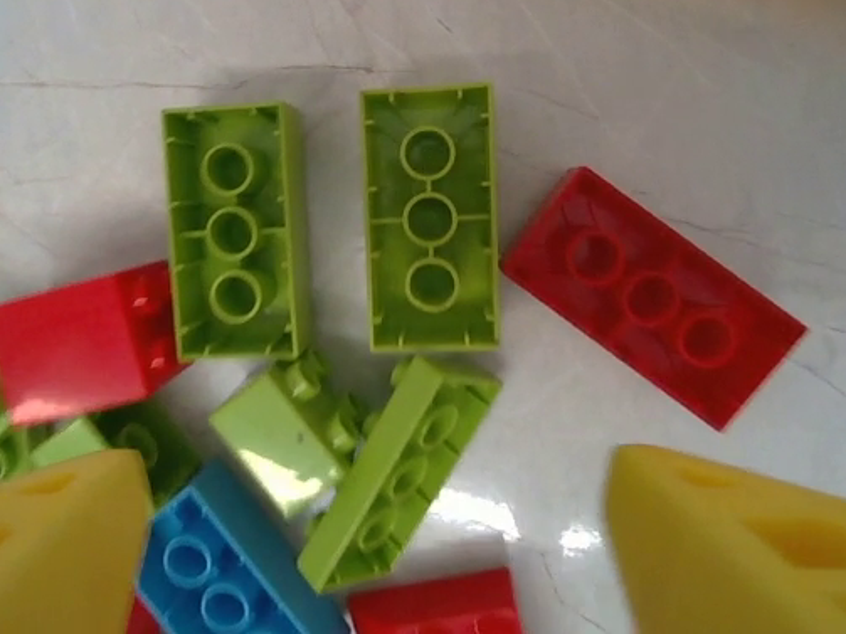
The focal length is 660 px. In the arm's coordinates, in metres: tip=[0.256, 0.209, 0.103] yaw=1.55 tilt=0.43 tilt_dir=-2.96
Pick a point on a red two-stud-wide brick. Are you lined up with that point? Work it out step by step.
Red two-stud-wide brick: pixel (596, 256)
Spot straight below the gripper: (396, 369)
Error right in the image ~ 0.047 m
Error up in the image ~ 0.026 m
Image right, in the arm's axes = (cos(yaw), sin(yaw)) = (cos(1.55), sin(1.55)) = (0.021, 1.000)
Image up, in the arm's axes = (-sin(yaw), cos(yaw)) = (-1.000, 0.021)
Move = error right * image right + error up * image up = 0.047 * (0.021, 1.000) + 0.026 * (-1.000, 0.021) = (-0.025, 0.048) m
Target = tip + move = (0.256, 0.209) + (-0.025, 0.048) = (0.231, 0.257) m
Length of the move = sqrt((-0.025)**2 + 0.048**2) = 0.054 m
Lined up (within 0.02 m)? 0.054 >= 0.02, so no
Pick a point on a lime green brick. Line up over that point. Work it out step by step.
Lime green brick: pixel (237, 184)
Spot straight below the gripper: (396, 369)
Error right in the image ~ -0.042 m
Error up in the image ~ 0.045 m
Image right, in the arm's axes = (cos(yaw), sin(yaw)) = (cos(1.55), sin(1.55)) = (0.021, 1.000)
Image up, in the arm's axes = (-sin(yaw), cos(yaw)) = (-1.000, 0.021)
Move = error right * image right + error up * image up = -0.042 * (0.021, 1.000) + 0.045 * (-1.000, 0.021) = (-0.046, -0.041) m
Target = tip + move = (0.256, 0.209) + (-0.046, -0.041) = (0.210, 0.168) m
Length of the move = sqrt((-0.046)**2 + (-0.041)**2) = 0.062 m
Lined up before the move (within 0.02 m)? 0.062 >= 0.02, so no
